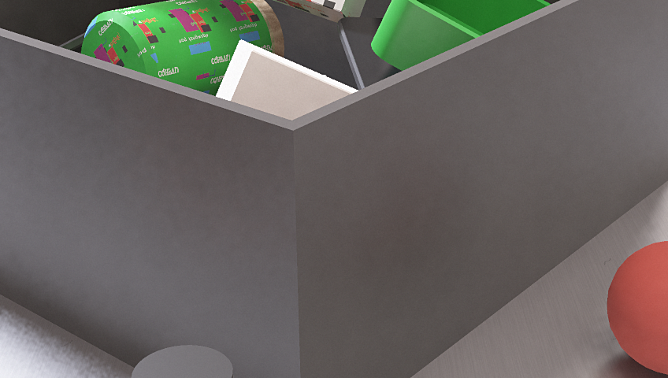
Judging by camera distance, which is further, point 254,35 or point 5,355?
point 254,35

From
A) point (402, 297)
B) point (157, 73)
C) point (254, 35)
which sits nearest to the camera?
point (402, 297)

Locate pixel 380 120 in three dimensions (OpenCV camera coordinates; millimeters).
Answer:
(21, -31, 508)

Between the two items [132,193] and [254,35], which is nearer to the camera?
[132,193]

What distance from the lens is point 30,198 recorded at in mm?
615

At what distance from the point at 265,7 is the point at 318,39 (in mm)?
88

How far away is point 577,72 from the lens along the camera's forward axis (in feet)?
2.125

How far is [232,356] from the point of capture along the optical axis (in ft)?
1.783

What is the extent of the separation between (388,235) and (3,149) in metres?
0.225

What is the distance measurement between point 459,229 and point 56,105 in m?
0.217

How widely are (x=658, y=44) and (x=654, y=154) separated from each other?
85 millimetres

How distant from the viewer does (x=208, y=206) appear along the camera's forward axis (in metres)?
0.515

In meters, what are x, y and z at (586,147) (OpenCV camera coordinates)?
(0.154, -0.025, 0.686)

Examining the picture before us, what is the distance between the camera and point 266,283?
0.507 meters

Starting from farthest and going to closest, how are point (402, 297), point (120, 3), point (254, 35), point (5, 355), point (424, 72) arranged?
point (120, 3), point (254, 35), point (5, 355), point (402, 297), point (424, 72)

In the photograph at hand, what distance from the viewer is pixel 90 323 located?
620 millimetres

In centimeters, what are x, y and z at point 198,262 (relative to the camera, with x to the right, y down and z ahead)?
(-6.4, 3.5, 53.5)

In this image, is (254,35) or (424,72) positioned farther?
(254,35)

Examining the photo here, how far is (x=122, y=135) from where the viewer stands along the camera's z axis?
54.0 cm

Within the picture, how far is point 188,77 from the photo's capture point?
82.8cm

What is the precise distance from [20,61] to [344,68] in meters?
0.430

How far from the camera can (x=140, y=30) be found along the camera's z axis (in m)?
0.804

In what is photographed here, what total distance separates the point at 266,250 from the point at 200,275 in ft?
0.175
